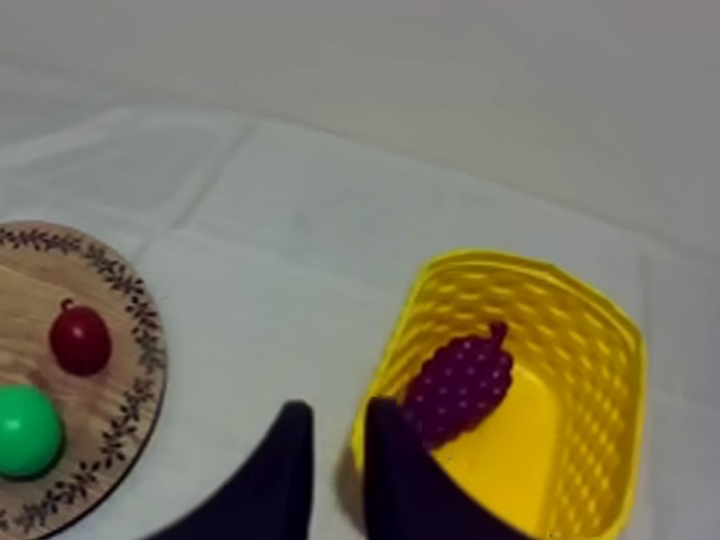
The range from the camera to the yellow basket located at (596, 394) is 17.1 in.
The camera sees point (579, 265) at a depth of 23.0 in.
The distance separating point (579, 265) and point (671, 531) is roughly 10.8 in.
